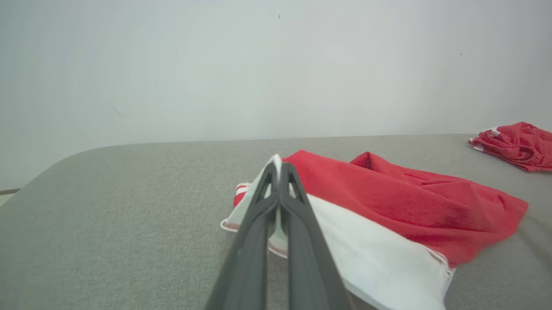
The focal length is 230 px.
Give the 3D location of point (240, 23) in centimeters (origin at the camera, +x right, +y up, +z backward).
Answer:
(-8.1, 29.8, -49.0)

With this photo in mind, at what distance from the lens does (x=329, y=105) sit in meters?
0.62

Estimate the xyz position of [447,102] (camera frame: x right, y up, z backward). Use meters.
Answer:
(0.545, 0.169, -0.696)

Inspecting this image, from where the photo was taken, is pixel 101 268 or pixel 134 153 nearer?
pixel 101 268

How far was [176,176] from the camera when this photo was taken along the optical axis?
31.4cm

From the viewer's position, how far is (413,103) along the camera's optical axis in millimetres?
675

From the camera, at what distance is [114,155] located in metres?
0.37

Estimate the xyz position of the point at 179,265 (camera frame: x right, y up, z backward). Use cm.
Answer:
(-8.7, -10.0, -20.0)

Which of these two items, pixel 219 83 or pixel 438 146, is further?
pixel 219 83

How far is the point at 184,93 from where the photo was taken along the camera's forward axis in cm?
53.3

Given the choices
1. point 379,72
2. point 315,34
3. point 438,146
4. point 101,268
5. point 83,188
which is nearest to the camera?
point 101,268

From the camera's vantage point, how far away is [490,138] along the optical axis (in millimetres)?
444

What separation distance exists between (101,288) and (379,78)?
699 mm

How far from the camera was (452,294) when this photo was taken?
0.644 feet

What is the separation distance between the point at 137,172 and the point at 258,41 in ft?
1.27

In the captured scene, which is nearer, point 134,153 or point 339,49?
point 134,153

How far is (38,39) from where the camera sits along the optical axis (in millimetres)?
426

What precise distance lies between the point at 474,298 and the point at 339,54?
21.24 inches

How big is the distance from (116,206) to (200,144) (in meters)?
0.19

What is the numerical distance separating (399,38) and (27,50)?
876 mm

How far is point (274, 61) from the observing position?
0.54 metres

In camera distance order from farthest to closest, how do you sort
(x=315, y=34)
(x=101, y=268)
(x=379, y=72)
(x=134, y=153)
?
(x=379, y=72)
(x=315, y=34)
(x=134, y=153)
(x=101, y=268)

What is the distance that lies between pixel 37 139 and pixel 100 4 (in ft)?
1.18
